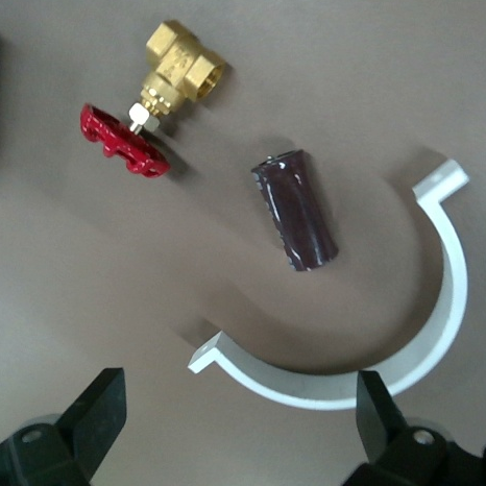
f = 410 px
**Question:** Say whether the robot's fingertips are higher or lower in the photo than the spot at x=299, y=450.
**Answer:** higher

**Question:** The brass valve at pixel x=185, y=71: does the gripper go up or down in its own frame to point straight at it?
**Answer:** up

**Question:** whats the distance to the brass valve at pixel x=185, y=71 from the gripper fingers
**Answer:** 15.4 cm

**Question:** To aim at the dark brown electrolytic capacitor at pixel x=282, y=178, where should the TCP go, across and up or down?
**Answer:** right by 1.9 cm, then up by 9.0 cm

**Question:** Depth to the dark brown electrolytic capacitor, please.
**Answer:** 21.5 cm

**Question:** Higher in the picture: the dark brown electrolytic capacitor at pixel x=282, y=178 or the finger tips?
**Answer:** the dark brown electrolytic capacitor at pixel x=282, y=178

